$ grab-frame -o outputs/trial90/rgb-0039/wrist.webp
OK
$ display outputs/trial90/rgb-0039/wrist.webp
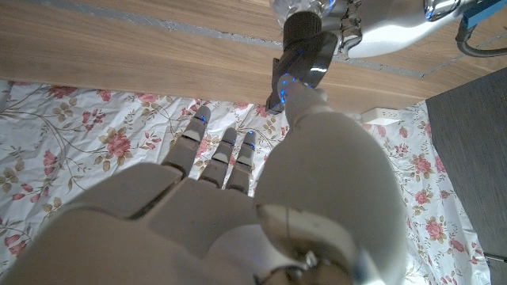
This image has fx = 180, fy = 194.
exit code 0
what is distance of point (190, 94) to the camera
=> Its depth is about 539 mm.
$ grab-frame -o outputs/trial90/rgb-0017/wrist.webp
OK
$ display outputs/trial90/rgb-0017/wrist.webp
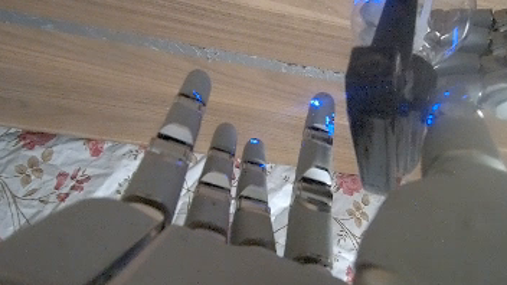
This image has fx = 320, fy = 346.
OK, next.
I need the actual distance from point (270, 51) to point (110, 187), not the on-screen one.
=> Just about 371 mm.
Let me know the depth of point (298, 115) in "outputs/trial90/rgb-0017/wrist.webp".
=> Depth: 481 mm.
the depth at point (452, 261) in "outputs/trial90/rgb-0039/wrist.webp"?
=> Maybe 711 mm.
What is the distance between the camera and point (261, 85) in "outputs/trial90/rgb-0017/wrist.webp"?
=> Depth: 434 mm.
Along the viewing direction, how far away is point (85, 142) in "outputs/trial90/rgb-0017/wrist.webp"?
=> Point (85, 142) in "outputs/trial90/rgb-0017/wrist.webp" sits about 615 mm away.
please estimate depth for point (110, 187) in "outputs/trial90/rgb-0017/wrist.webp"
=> I'd say 584 mm.
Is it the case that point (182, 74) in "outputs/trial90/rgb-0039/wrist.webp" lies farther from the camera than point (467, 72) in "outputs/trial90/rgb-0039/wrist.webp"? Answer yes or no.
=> No
